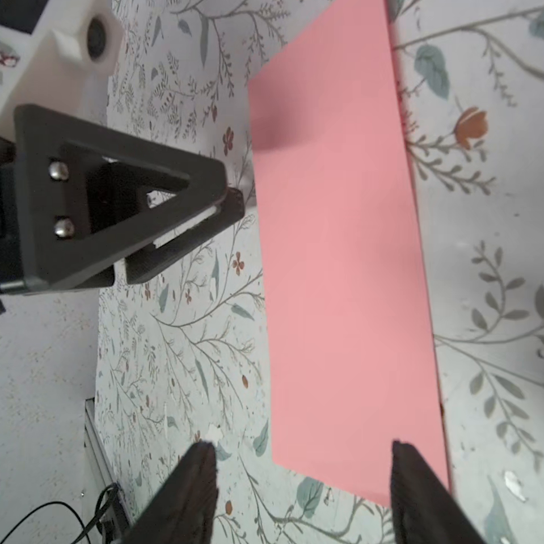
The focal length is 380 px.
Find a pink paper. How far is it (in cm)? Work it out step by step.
Position in the image: (342, 258)
Opposite edges: (311, 24), (364, 497)
Size in the image = sqrt((364 - 311)^2 + (497 - 24)^2) = 476 px
Real size: about 20.6 cm
Distance from the camera = focal length * real size / size in the image = 380 * 20.6 / 476 = 16.4 cm
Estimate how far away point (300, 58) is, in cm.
19.7
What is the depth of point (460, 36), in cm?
12.9
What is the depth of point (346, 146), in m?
0.17
